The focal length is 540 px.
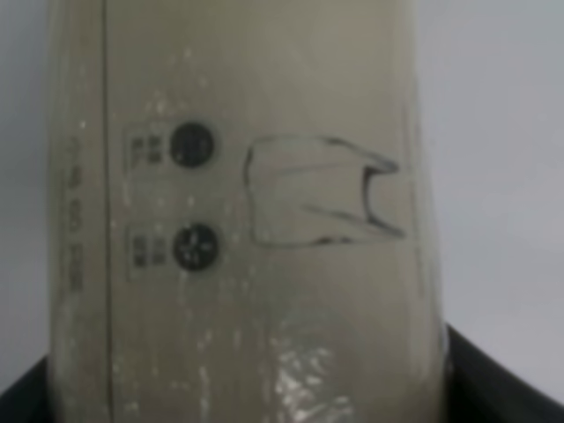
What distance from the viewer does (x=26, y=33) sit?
0.715ft

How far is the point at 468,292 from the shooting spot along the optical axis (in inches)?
8.64

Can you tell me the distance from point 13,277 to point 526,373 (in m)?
0.21

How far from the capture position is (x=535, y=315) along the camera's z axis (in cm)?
21.9

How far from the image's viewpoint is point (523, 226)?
22.0cm

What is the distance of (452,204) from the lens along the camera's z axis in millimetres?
220

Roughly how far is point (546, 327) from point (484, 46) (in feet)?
0.38

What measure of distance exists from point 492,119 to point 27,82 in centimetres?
18.7

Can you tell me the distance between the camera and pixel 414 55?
0.22m

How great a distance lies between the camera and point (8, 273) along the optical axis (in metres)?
0.22

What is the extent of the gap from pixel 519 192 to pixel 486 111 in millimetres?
35

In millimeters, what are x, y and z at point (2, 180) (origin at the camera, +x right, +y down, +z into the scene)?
(-114, -17, 218)

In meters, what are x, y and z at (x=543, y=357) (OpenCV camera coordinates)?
(0.103, 0.054, 0.219)

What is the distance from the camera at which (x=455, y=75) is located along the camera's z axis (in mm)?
219

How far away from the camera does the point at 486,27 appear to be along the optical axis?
0.719 ft

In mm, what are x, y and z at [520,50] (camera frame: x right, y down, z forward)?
(94, -69, 219)
